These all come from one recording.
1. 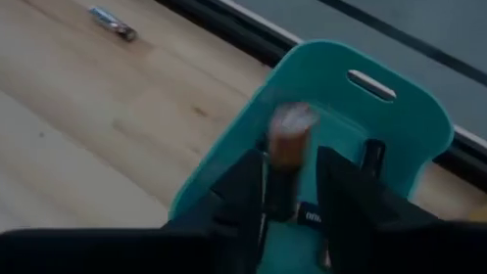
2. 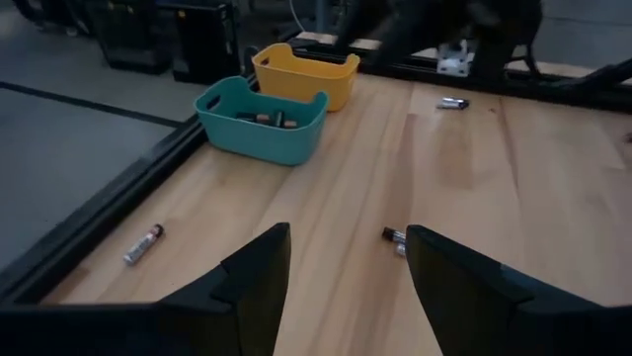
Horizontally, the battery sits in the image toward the left.
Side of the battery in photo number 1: left.
